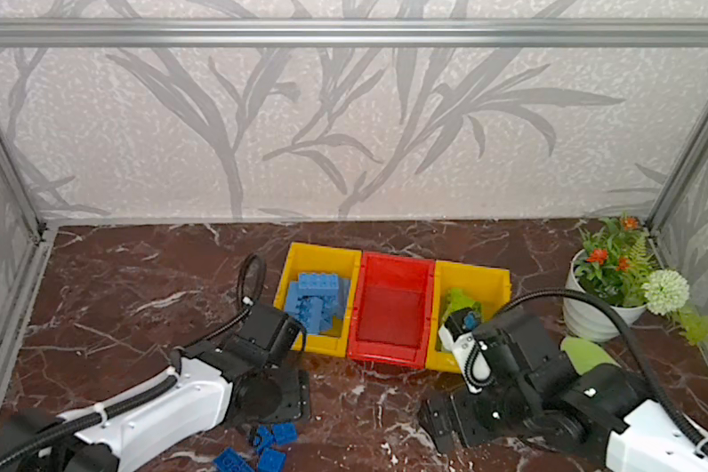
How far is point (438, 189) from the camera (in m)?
1.222
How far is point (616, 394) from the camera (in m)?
0.566
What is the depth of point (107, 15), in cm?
95.5
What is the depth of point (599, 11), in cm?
96.5
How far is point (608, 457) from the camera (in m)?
0.554
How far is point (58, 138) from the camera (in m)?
1.125
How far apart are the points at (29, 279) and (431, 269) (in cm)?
71.5
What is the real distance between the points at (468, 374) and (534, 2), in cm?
58.0
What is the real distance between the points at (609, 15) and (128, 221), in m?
0.885
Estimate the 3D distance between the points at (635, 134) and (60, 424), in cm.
104.3
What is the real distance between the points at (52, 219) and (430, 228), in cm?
72.0
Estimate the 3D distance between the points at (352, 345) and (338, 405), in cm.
9.4
